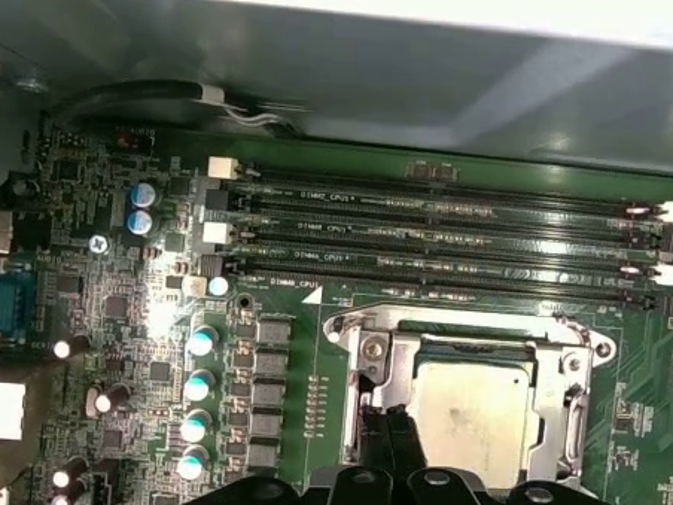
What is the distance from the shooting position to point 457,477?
0.391 ft

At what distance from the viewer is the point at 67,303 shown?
204 millimetres

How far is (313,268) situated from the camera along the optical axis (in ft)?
0.670

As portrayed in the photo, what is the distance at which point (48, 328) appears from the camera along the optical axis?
204 mm

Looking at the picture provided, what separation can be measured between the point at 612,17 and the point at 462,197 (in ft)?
0.497

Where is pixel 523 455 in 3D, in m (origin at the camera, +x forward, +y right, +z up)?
(0.203, 0.065, -0.070)

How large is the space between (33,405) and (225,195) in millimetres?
87

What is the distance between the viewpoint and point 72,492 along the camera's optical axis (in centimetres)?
19.6

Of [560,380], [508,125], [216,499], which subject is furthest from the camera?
[560,380]

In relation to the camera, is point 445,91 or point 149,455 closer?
point 445,91

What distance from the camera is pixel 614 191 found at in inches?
8.03

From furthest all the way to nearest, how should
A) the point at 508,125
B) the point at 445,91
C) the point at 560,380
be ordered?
the point at 560,380 → the point at 508,125 → the point at 445,91

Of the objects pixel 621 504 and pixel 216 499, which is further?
pixel 621 504

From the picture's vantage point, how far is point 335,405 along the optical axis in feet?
0.680

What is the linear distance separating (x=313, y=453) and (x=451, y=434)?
49mm

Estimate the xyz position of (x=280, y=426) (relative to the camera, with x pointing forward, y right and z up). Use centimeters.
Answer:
(20.5, -1.9, -6.0)

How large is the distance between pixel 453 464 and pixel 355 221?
0.294 ft

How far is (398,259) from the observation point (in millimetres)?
204

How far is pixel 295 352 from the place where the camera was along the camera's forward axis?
20.6cm

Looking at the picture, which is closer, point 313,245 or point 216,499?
point 216,499

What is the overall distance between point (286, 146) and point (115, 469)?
0.124 meters

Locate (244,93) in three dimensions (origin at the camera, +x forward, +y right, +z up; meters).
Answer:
(0.159, -0.025, 0.043)

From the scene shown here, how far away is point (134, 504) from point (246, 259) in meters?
0.096
